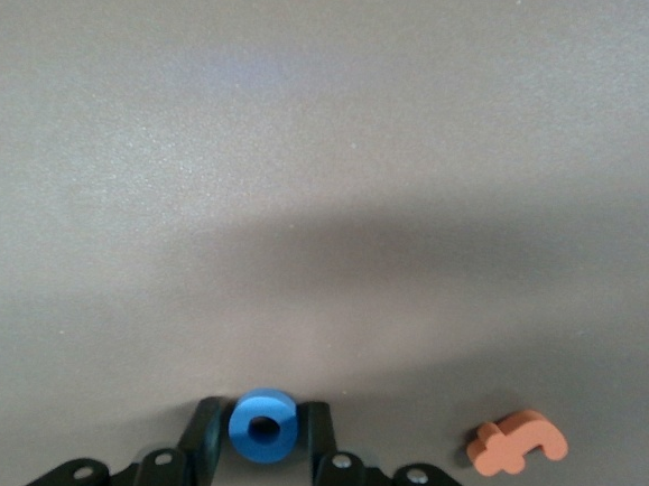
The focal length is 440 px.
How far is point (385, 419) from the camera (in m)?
0.156
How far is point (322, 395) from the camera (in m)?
0.155
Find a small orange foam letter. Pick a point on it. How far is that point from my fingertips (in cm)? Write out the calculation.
Where the fingertips would meet: pixel (264, 427), depth ≈ 16.4 cm
Small orange foam letter: pixel (500, 446), depth ≈ 14.7 cm
Ahead = object depth - fingertip depth = 14.7 - 16.4 = -1.7 cm
Right of the fingertips ≈ 8.2 cm
Down from the fingertips ≈ 0.1 cm
Distance = √(ahead² + right² + down²) = √((-1.7)² + 8.2² + 0.1²) = 8.4 cm
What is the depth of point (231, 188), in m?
0.146
